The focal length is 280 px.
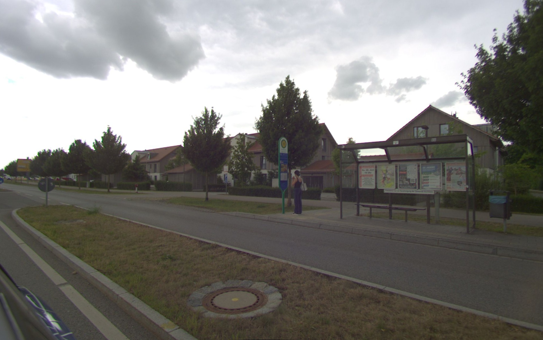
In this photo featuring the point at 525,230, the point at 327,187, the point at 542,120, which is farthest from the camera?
the point at 327,187

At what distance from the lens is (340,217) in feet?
32.9

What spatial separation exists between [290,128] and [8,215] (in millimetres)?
11518

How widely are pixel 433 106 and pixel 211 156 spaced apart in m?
27.2

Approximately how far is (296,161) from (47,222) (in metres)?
10.3

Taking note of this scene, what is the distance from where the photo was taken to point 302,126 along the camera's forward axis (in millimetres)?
13902

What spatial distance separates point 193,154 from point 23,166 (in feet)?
225

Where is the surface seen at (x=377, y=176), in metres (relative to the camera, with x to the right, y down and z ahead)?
(4.02, 0.28, 10.23)

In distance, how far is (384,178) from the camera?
10.1 metres

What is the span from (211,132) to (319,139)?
808cm

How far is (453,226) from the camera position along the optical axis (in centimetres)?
842

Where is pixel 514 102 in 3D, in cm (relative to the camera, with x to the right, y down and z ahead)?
(619, -161, 707)

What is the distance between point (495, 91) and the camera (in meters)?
7.64

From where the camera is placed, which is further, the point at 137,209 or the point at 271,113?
the point at 271,113

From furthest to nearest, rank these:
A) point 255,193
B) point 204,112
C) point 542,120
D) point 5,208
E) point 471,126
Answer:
point 471,126 > point 255,193 > point 204,112 > point 5,208 > point 542,120

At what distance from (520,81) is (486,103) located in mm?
1124

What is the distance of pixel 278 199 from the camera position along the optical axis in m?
21.1

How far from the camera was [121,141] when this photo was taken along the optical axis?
1333 inches

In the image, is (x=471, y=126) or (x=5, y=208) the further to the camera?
(x=471, y=126)

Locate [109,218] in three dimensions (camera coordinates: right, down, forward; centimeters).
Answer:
(-509, 154, 908)

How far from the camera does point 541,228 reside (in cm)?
838

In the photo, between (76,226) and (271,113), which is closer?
(76,226)

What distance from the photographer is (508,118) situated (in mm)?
8525
